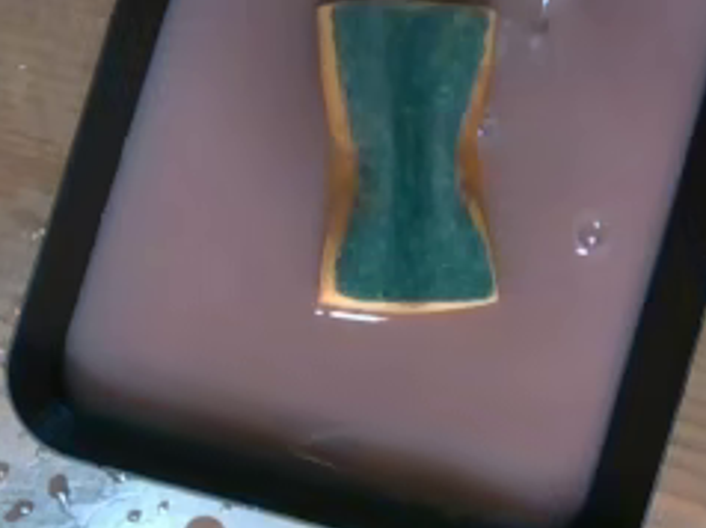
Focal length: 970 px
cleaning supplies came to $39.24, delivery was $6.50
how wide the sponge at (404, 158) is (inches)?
1.7 inches
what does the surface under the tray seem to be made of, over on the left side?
wood, by the look of it
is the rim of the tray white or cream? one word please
black
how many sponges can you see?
there's just one sponge.
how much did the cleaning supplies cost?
they cost $39.24
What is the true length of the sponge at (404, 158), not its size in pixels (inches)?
3.6 inches
